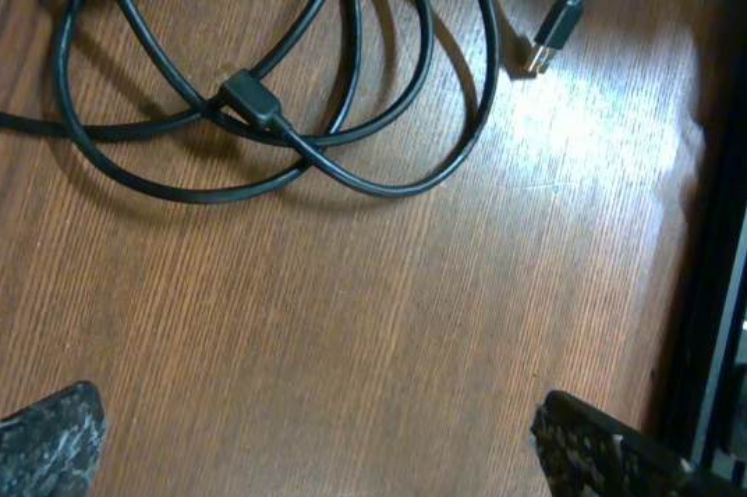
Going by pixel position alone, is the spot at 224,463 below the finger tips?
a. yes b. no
a
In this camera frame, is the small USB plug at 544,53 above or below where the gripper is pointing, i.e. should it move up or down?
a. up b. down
a
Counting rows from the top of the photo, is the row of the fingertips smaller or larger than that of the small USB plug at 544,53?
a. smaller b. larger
b
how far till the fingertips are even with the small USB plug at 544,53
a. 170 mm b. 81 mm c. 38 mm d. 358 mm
a
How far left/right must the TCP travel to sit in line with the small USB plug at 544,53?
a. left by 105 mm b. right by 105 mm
b
